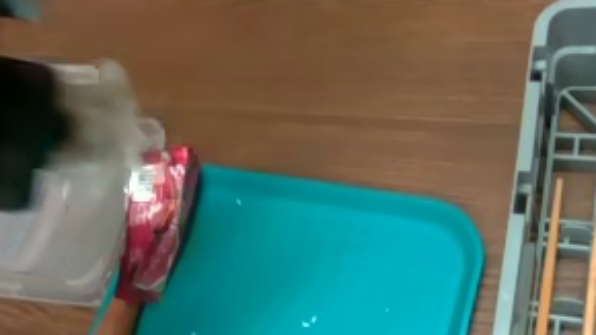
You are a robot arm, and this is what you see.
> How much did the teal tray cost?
I can't tell the tray's price from the photo.
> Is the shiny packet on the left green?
No, the shiny packet is red.
> What is the range offset of the surface at <126, 276> behind the surface at <459, 301> in centimetres? Reply in plain English.
In this image, the surface at <126, 276> is behind the surface at <459, 301> by roughly 8 cm.
> Tell me how far into the scene the red wrapper at pixel <159, 204> sits, measured from the camera. (in centimetres) Reply in plain English.
The camera is separated from the red wrapper at pixel <159, 204> by 57 cm.
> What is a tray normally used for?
Holding or carrying things
